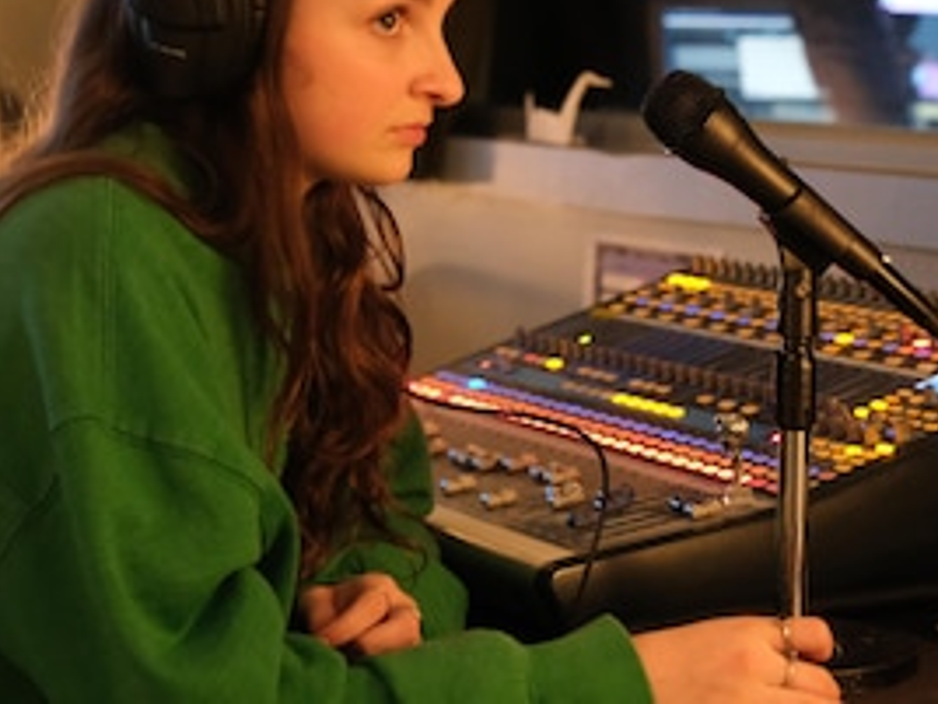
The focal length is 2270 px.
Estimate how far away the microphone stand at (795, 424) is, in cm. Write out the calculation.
Edges: (778, 233), (885, 683)
Actual size ≈ 25.5 cm
Size in the image = √((885 - 778)² + (683 - 233)²) = 463 px
Depth = focal length × actual size / size in the image = 2270 × 25.5 / 463 = 125.0 cm
